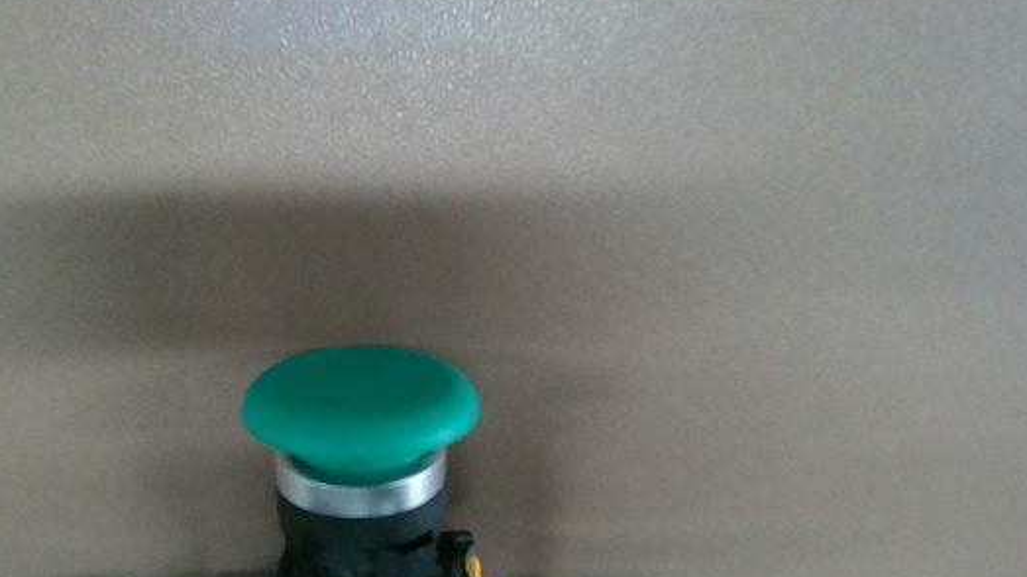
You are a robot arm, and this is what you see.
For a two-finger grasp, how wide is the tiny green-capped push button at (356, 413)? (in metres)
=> Approximately 0.038 m.
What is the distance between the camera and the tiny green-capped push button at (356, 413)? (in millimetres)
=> The camera is 122 mm from the tiny green-capped push button at (356, 413).
